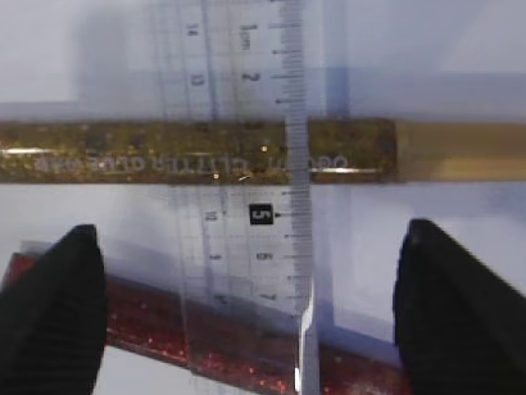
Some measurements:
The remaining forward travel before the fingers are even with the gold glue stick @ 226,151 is 1.6 cm.
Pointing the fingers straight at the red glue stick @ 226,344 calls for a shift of 0.5 cm to the left and 3.7 cm down.
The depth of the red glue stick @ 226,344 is 14.6 cm.
